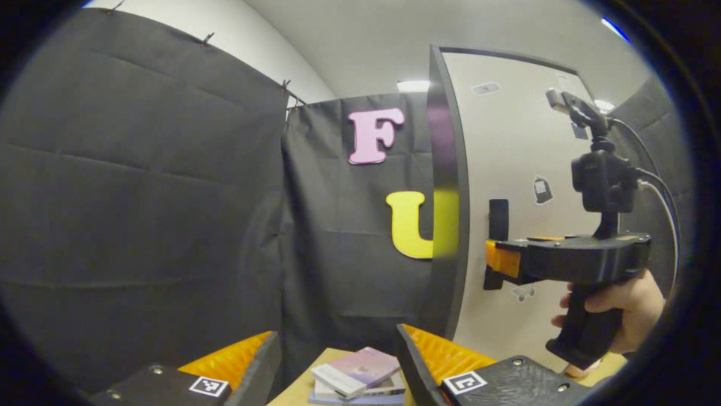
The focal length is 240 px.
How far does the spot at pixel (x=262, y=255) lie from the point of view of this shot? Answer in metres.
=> ~0.935 meters
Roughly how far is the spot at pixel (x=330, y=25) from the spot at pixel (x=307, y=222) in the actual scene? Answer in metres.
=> ~2.323 meters
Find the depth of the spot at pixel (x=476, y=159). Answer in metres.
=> ~0.366 meters
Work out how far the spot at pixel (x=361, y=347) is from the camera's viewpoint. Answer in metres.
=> ~0.927 meters
